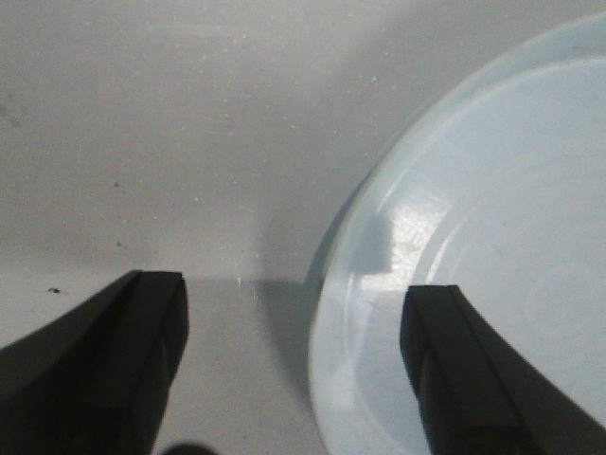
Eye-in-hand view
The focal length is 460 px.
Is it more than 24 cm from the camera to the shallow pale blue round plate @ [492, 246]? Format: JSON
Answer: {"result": false}
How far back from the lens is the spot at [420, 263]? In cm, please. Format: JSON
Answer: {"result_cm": 14.8}
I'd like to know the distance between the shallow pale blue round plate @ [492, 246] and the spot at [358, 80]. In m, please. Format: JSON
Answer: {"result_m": 0.070}
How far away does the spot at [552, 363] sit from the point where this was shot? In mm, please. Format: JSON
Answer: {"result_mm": 169}
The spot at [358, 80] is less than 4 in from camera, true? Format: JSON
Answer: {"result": false}
